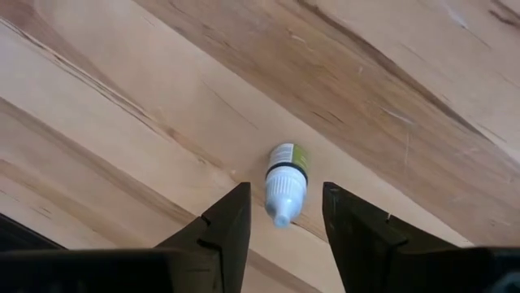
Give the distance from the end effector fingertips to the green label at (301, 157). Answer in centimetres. 2.5 cm
